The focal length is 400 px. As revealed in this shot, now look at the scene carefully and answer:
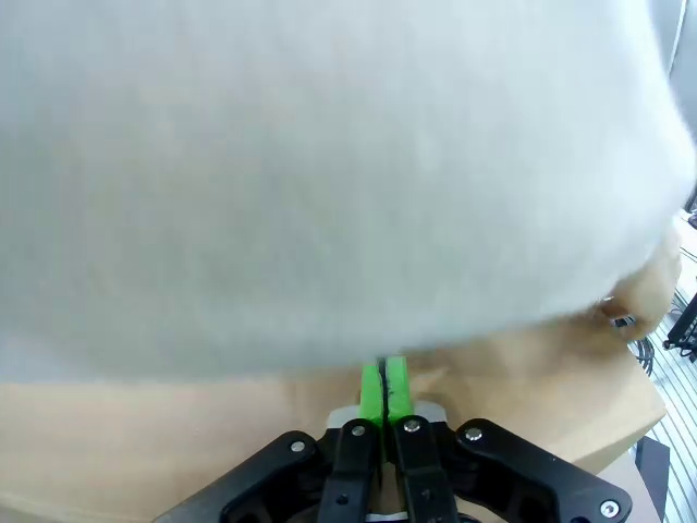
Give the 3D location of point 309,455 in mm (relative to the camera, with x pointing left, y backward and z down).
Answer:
(9, -92, 48)

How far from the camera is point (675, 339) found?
440mm

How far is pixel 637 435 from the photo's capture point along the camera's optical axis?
0.156m

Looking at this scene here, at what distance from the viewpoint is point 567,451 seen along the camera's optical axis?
144 millimetres

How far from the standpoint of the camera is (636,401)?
0.541 ft

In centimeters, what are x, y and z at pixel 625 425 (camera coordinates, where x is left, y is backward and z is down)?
(-14.2, -15.3, 8.1)

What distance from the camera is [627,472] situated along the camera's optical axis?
0.230m

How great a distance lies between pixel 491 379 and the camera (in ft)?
0.556

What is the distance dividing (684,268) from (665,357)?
29.5cm

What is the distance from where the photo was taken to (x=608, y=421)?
0.511 ft

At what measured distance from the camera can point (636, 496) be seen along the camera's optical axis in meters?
0.211

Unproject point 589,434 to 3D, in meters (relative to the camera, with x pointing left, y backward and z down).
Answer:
(-0.116, -0.150, 0.080)

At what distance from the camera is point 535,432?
0.152 m
